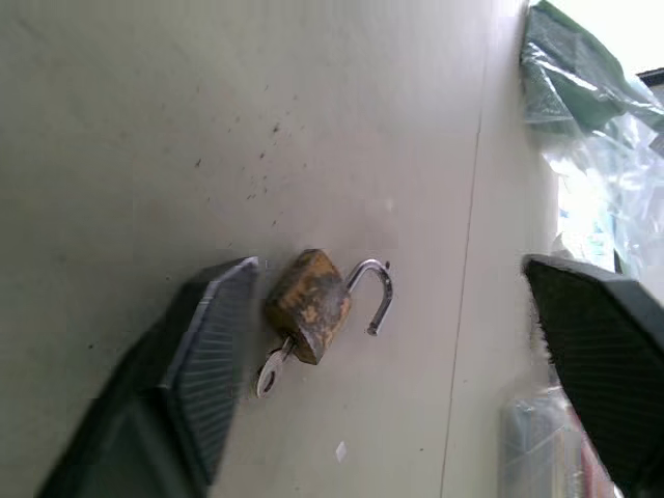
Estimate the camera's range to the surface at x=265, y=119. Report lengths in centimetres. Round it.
roughly 11 centimetres
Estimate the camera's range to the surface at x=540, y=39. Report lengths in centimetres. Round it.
roughly 38 centimetres
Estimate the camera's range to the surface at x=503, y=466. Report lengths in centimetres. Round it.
roughly 28 centimetres
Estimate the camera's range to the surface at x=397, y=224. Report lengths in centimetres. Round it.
roughly 18 centimetres
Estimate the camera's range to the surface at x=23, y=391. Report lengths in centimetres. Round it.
roughly 7 centimetres
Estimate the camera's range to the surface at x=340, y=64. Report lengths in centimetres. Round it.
roughly 14 centimetres
